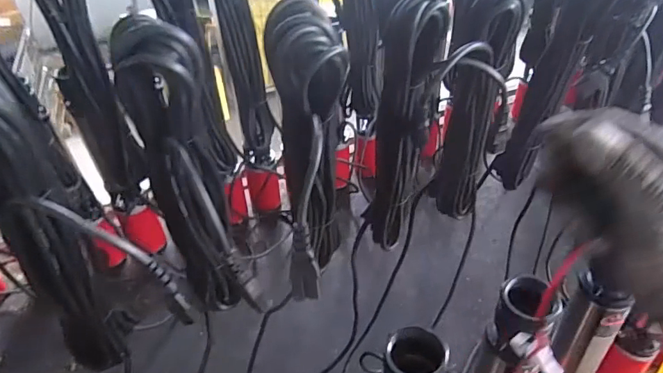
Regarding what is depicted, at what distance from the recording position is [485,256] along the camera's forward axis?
3.552 ft

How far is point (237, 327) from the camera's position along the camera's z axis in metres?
0.880

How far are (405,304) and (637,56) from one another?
0.610m

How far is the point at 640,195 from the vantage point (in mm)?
250

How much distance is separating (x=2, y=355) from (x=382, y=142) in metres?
0.835

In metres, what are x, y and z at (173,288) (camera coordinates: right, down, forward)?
(-0.117, 0.077, 0.357)

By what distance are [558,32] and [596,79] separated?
72 mm

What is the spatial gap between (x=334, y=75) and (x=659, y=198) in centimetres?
26.3

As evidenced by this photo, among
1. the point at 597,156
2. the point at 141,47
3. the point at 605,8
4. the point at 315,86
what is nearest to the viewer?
the point at 597,156

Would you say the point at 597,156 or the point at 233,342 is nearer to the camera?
the point at 597,156

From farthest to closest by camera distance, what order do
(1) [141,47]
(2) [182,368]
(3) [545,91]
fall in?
(2) [182,368]
(3) [545,91]
(1) [141,47]

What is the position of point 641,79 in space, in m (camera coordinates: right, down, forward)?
(0.355, -0.122, 0.506)

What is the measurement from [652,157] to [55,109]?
926 millimetres

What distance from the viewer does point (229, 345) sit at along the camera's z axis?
34.00 inches

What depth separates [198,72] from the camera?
35.6 centimetres

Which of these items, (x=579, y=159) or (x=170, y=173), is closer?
(x=579, y=159)

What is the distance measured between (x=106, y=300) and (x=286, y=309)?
47.4 cm

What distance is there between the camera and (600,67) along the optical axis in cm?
50.9

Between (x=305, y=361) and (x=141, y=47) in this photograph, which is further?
(x=305, y=361)

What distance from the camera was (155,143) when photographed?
390 mm

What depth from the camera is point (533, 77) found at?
1.946ft

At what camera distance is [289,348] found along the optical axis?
0.885m

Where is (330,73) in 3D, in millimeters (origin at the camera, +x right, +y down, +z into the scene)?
(0, -97, 405)
